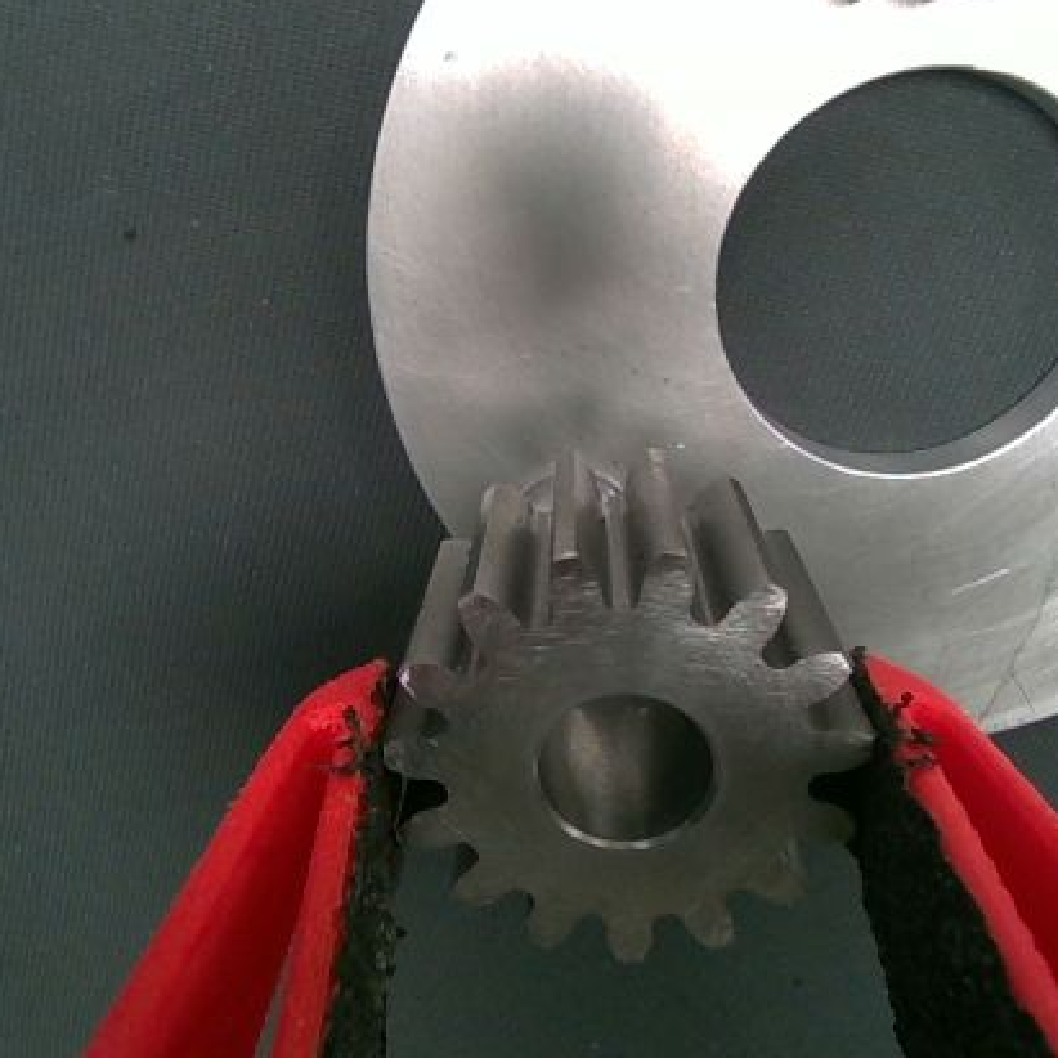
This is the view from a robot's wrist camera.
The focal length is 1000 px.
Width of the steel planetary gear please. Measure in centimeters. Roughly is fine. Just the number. 4
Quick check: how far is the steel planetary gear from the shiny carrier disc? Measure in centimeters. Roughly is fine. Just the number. 7
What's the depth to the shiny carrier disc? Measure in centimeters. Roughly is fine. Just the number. 12
